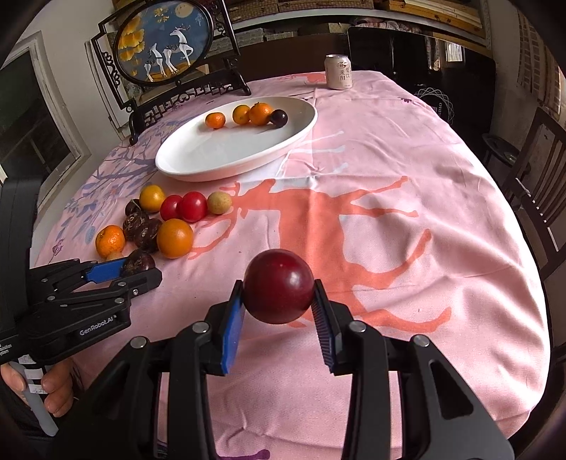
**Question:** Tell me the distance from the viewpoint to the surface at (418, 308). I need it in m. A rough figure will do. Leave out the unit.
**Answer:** 0.12

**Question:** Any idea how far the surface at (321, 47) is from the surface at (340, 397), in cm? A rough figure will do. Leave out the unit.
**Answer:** 133

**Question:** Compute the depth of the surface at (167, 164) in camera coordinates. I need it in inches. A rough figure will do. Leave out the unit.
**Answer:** 11

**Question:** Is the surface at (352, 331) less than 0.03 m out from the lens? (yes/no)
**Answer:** No

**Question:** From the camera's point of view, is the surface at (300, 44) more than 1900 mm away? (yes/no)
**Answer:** No

